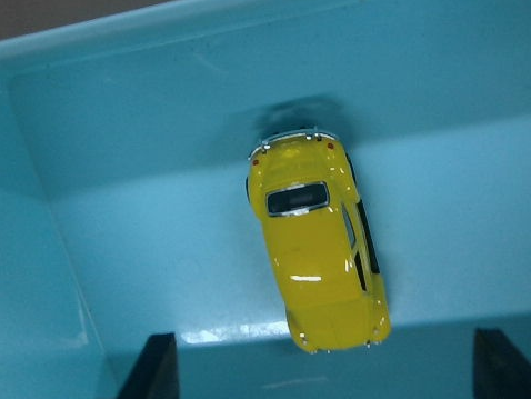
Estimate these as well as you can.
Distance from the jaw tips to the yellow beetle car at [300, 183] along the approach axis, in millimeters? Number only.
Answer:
50
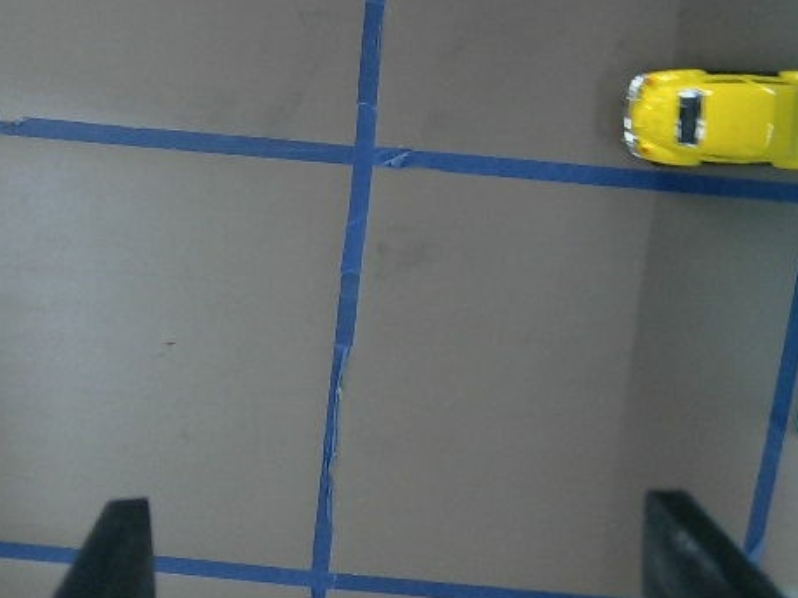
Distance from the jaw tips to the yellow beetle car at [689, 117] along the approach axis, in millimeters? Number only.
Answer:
230
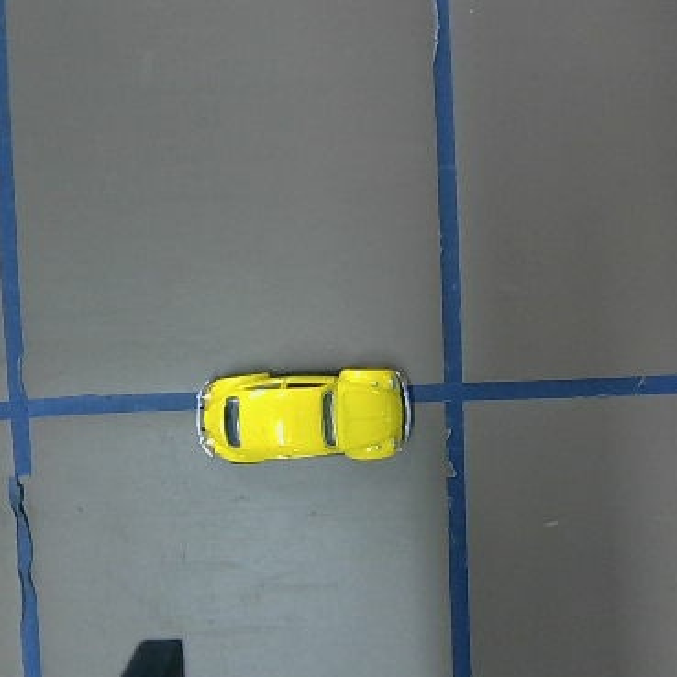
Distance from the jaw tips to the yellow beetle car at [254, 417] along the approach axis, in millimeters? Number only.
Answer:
280
